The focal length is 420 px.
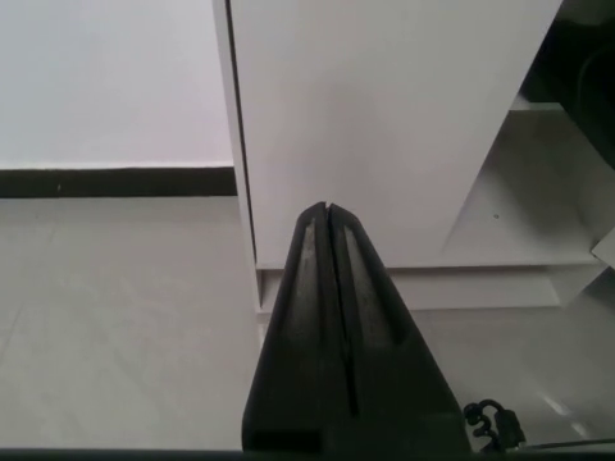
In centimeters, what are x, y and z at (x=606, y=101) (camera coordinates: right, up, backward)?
(21.8, 9.4, -31.3)

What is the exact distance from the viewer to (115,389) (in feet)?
1.667

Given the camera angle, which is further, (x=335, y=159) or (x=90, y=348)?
(x=90, y=348)

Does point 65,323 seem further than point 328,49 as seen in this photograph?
Yes

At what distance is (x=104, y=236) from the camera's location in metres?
0.645

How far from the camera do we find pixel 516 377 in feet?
1.803

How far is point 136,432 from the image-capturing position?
48.0 cm

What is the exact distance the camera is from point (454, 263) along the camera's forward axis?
0.503 meters

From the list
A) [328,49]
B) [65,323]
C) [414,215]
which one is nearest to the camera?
[328,49]

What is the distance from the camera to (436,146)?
0.362 metres

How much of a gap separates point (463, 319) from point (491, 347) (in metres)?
0.050

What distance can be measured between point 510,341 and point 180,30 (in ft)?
1.940

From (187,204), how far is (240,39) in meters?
0.449

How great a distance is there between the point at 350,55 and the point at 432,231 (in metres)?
0.224

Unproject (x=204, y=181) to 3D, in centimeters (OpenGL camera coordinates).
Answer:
(-16.9, 8.0, -67.7)

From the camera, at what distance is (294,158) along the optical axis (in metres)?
0.358

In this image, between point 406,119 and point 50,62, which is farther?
point 50,62

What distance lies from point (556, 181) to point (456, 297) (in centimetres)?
20.6

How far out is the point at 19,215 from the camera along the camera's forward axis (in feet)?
2.169

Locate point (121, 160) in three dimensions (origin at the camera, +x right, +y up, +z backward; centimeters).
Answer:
(-29.3, 10.9, -64.5)

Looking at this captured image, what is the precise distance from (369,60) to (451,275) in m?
0.401

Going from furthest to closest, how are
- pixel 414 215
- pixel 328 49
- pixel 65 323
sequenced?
pixel 65 323
pixel 414 215
pixel 328 49

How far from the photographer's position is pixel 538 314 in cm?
60.6
